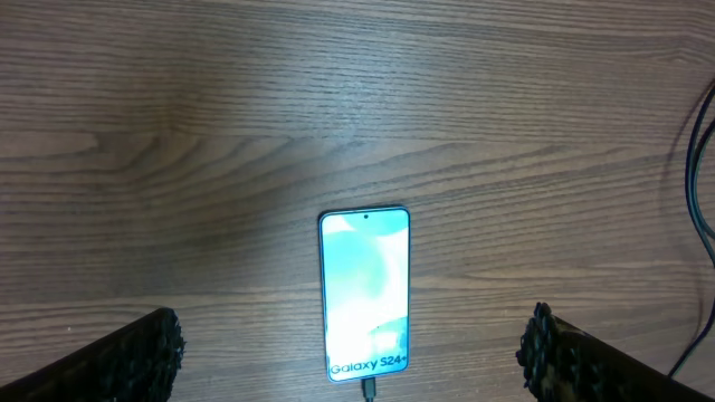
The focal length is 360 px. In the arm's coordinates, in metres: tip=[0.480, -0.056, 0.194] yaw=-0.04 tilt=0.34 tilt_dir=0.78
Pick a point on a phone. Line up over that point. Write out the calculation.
Phone: pixel (363, 236)
Going straight down, the gripper lands at: (298, 192)
Offset right in the image ≈ 0.049 m
Offset up in the image ≈ -0.036 m
Image right, in the arm's axes = (cos(yaw), sin(yaw)) = (cos(-0.04), sin(-0.04)) = (0.999, -0.040)
Image up, in the arm's axes = (-sin(yaw), cos(yaw)) = (0.040, 0.999)
Move = offset right × image right + offset up × image up = 0.049 × (0.999, -0.040) + (-0.036) × (0.040, 0.999) = (0.048, -0.038) m
New position = tip + move = (0.480, -0.056) + (0.048, -0.038) = (0.528, -0.094) m
Distance to move = √(0.048² + (-0.038)²) = 0.061 m
Lined up before the move (within 0.02 m)? 0.061 ≥ 0.02, so no
